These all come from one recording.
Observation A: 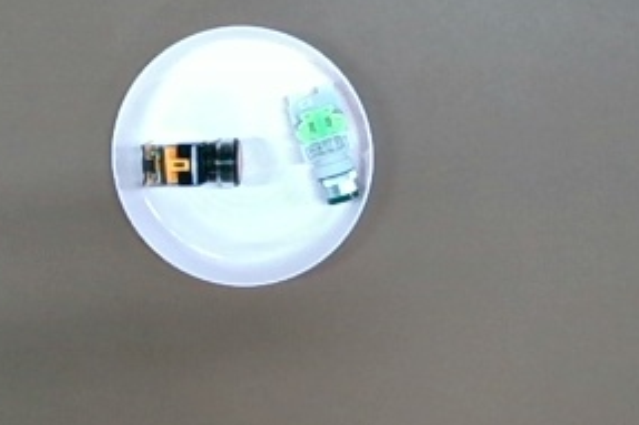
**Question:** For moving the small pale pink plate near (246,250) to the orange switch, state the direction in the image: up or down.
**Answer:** up

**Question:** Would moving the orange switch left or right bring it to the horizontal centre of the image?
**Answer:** right

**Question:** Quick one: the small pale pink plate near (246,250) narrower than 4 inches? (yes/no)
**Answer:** no

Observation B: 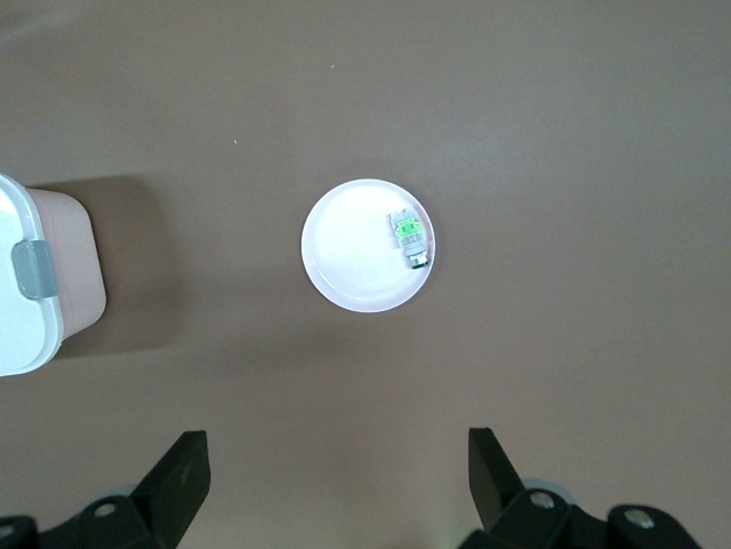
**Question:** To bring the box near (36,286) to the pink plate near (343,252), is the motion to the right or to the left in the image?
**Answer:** right

